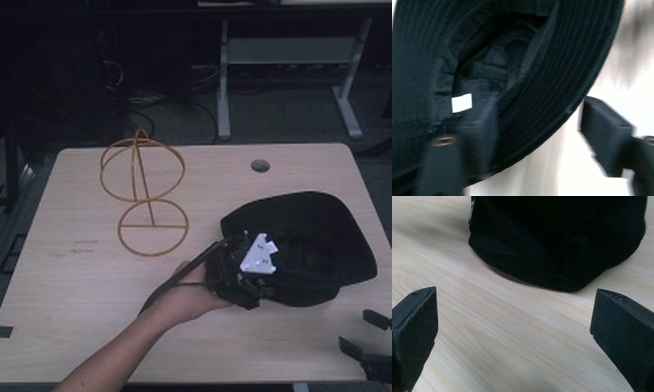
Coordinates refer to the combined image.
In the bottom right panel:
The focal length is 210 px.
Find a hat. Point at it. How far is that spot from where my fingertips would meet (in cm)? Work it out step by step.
Where the fingertips would meet: at (510, 295), depth ≈ 11.2 cm
Hat: at (559, 226), depth ≈ 14.4 cm
Ahead = object depth − fingertip depth = 14.4 − 11.2 = 3.2 cm
Right of the fingertips ≈ 3.6 cm
Down from the fingertips ≈ -4.6 cm
Straight-line distance = √(ahead² + right² + down²) = √(3.2² + 3.6² + (-4.6)²) = 6.7 cm
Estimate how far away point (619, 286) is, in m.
0.175
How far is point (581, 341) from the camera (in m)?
0.144
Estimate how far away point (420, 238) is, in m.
0.287
